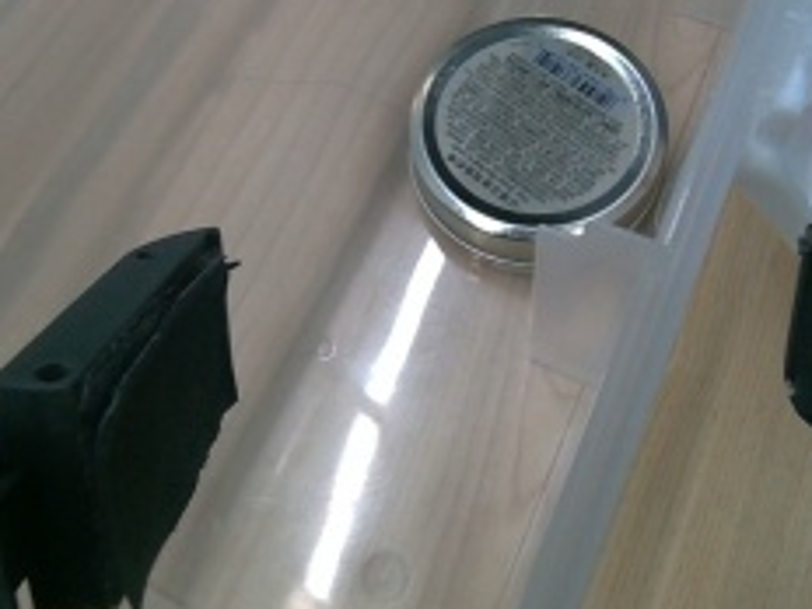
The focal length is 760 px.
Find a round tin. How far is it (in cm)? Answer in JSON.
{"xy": [537, 110], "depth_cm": 20.1}
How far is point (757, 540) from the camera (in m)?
0.181
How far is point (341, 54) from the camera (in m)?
0.246
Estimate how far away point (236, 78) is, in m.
0.247
